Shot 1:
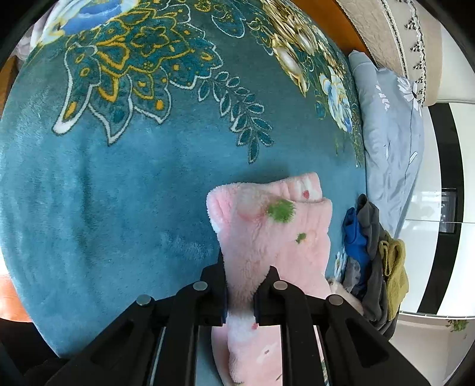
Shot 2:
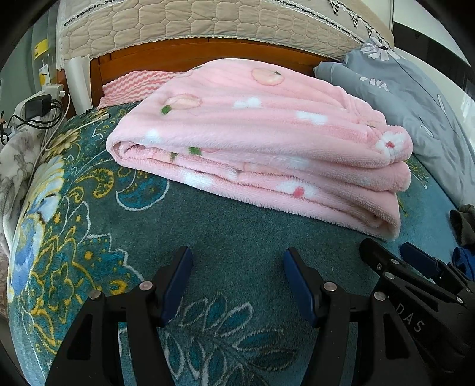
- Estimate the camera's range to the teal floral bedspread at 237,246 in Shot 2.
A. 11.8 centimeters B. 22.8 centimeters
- A
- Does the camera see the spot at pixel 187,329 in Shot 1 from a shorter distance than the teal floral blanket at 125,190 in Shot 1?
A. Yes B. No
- A
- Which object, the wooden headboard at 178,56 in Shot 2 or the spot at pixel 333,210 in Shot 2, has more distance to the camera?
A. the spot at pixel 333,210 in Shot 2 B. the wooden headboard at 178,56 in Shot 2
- B
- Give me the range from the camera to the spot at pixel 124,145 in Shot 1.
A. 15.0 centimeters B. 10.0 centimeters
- B
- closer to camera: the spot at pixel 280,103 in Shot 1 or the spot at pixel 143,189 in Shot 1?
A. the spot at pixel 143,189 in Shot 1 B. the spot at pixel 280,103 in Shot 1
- A
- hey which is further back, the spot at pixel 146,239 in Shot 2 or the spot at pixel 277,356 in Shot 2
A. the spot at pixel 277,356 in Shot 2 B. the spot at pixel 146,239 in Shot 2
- B
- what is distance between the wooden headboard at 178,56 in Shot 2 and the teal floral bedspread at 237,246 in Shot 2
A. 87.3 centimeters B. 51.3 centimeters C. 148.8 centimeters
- B
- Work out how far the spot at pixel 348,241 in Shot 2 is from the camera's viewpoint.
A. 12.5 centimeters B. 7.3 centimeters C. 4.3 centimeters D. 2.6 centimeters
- A
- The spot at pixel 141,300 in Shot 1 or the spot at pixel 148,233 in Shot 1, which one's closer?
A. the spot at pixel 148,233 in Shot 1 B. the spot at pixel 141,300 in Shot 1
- B
